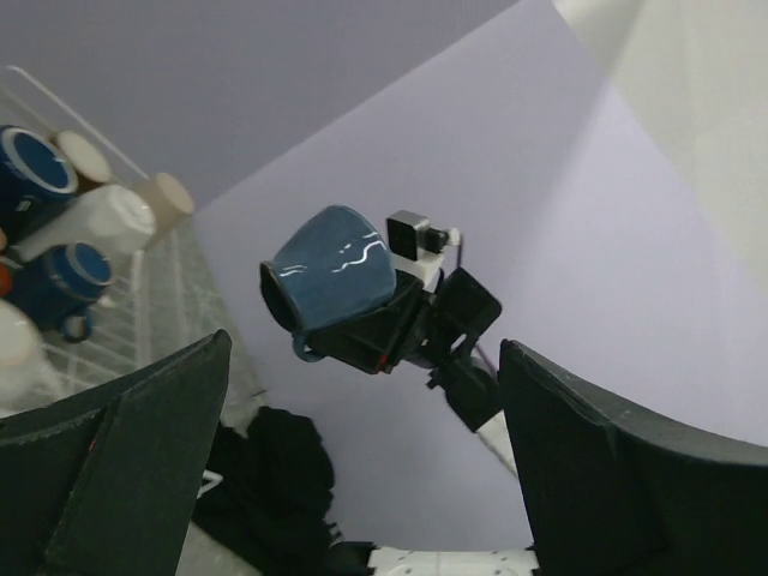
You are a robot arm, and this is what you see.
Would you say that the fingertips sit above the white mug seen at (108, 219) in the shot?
No.

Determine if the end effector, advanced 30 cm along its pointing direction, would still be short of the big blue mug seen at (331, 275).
no

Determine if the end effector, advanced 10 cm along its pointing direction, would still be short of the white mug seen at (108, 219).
yes

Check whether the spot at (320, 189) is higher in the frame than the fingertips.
Yes.

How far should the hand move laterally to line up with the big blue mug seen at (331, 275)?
Looks like 1.3 in left.

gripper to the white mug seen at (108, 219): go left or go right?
left

